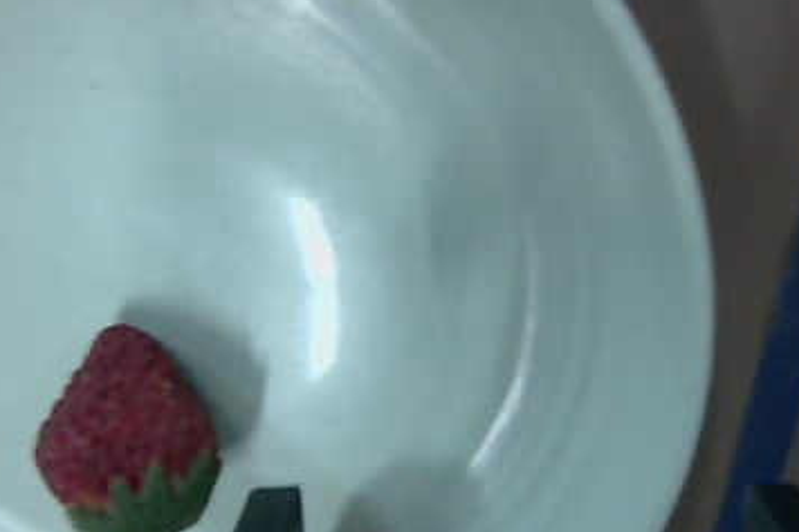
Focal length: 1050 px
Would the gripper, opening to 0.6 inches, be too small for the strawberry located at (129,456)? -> Yep.
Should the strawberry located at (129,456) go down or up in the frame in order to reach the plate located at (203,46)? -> up
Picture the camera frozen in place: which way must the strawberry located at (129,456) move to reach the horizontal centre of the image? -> right
